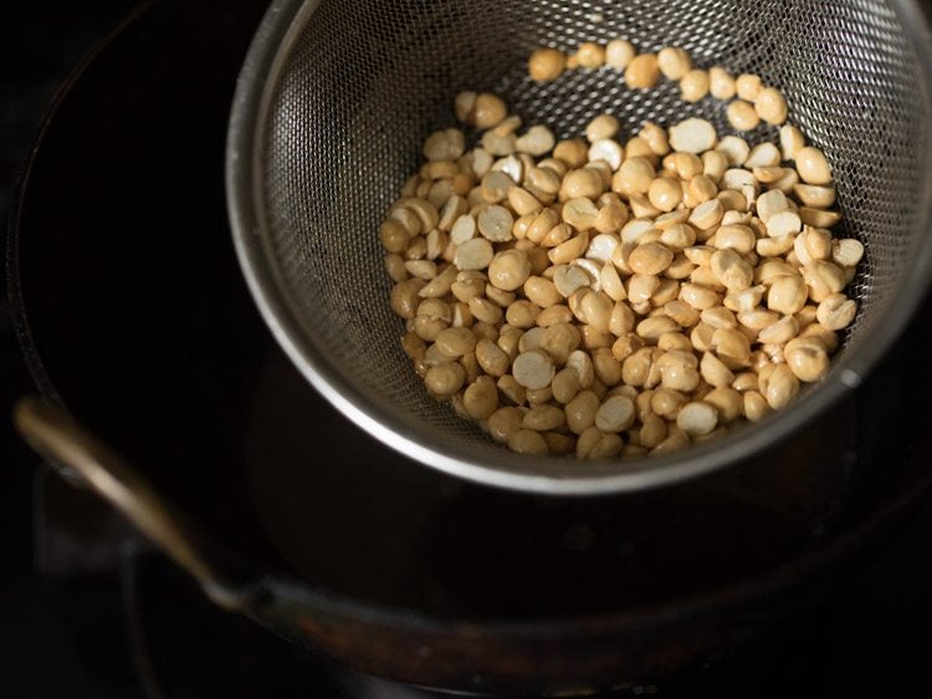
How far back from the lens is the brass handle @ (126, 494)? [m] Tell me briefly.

I'd say 0.401 m.

